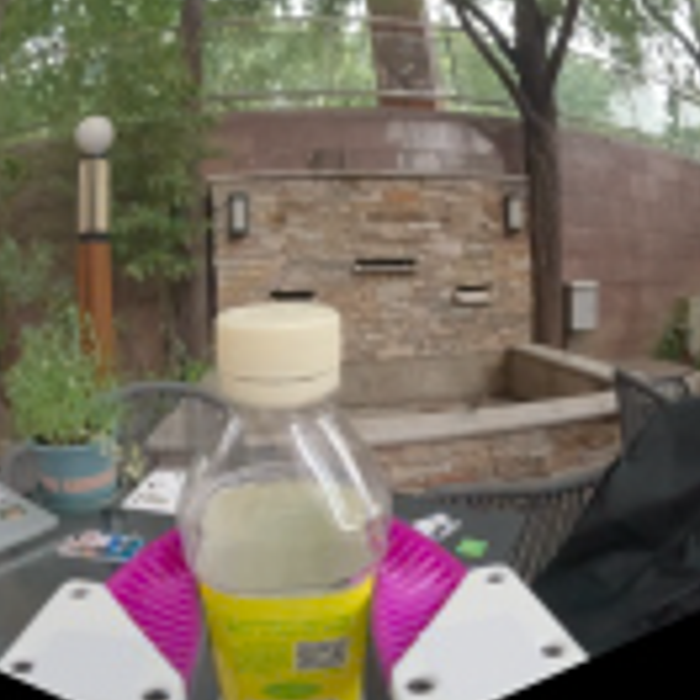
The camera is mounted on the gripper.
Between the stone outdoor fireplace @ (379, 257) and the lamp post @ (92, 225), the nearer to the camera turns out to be the lamp post.
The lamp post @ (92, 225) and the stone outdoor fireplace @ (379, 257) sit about 1.96 m from each other.
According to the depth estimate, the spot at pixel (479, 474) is 1.86 m from the camera.
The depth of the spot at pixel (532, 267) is 3.55 m.
